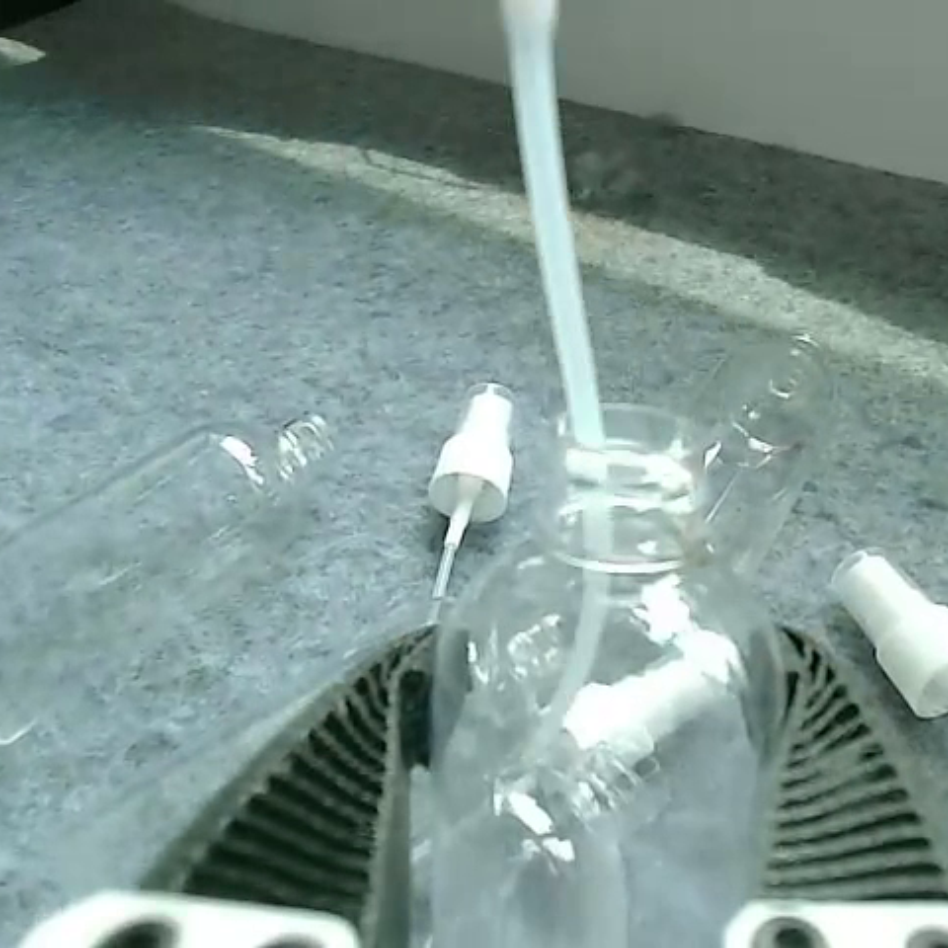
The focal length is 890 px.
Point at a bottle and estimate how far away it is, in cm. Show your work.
Position in the image: (595, 808)
Opposite edges: (435, 676), (779, 676)
Span in the image = 779 − 435 = 344 px
Real span ≈ 4.1 cm
Depth = focal length × real span ÷ span in the image = 890 × 4.1 ÷ 344 = 10.6 cm
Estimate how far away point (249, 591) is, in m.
0.25
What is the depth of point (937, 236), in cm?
37.8
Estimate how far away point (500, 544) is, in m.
0.26
